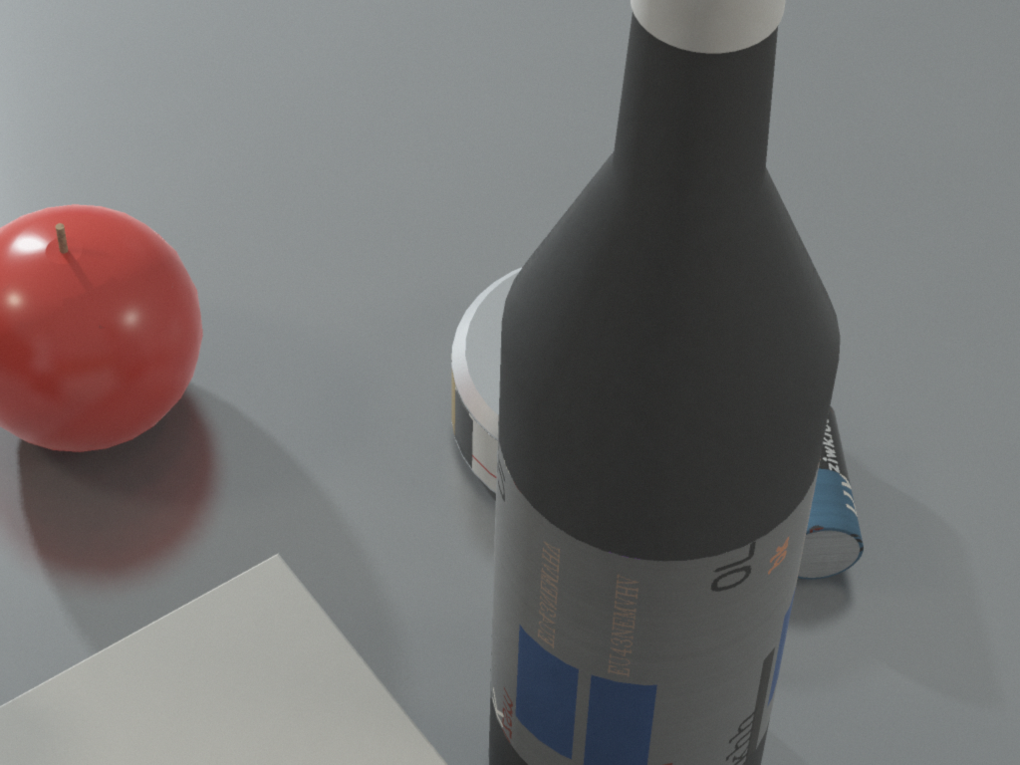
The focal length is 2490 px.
the surface at x=208, y=721 distance from viewpoint: 63.2 cm
farther of the surface at x=166, y=211 and the surface at x=905, y=697: the surface at x=166, y=211
far object the surface at x=715, y=261 vs the surface at x=201, y=705: the surface at x=201, y=705
depth at the surface at x=765, y=42: 48.0 cm
the surface at x=121, y=320 distance to camera: 72.2 cm
distance between the surface at x=201, y=705 and the surface at x=166, y=211: 24.5 cm
distance between the surface at x=208, y=721 and the surface at x=905, y=697: 20.9 cm
